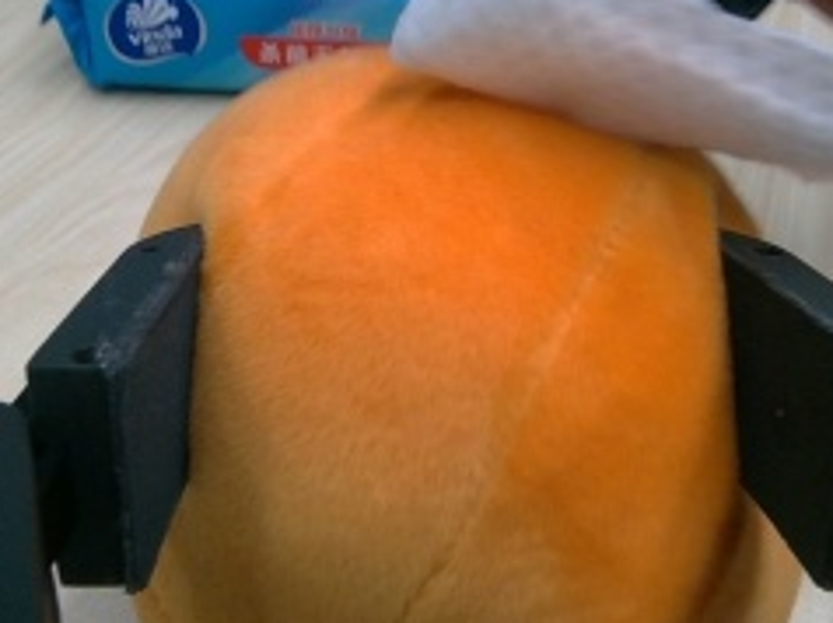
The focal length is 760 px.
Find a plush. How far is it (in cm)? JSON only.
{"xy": [467, 442], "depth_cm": 7.4}
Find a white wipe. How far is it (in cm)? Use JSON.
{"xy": [547, 22], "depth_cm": 8.9}
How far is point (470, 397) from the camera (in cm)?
7.5
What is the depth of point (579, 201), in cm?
8.4
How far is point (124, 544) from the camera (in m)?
0.07
